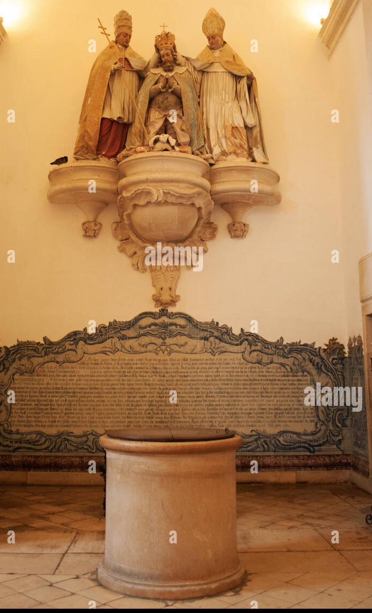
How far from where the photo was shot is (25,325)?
6733 millimetres

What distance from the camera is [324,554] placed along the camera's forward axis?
3.98 meters

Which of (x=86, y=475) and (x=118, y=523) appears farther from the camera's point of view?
(x=86, y=475)

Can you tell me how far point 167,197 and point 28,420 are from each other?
2871 millimetres

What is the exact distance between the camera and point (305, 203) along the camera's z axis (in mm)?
7114

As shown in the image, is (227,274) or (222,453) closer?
(222,453)

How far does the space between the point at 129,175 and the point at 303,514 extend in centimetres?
378

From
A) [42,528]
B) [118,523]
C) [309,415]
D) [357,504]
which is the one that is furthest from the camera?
[309,415]

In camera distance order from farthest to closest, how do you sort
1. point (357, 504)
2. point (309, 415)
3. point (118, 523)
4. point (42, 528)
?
point (309, 415)
point (357, 504)
point (42, 528)
point (118, 523)

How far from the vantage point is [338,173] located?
7.14 m

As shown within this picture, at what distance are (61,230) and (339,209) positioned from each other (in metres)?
3.31

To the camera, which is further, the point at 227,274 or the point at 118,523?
the point at 227,274

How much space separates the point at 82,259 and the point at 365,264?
3.15m

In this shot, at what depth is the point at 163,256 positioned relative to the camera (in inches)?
269

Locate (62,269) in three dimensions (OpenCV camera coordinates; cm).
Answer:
(-143, -43, 686)

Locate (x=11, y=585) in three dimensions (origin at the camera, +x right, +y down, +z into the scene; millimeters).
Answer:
(-978, 1558, 3368)

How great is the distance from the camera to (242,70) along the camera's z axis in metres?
6.89

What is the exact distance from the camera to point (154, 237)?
6.65 meters

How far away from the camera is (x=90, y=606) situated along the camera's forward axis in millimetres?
3050

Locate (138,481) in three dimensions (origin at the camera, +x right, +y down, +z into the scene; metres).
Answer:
(-0.26, 0.97, 3.33)

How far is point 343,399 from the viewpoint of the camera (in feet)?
22.0

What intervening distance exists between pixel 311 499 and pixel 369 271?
2323mm

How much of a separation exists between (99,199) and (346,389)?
351 cm
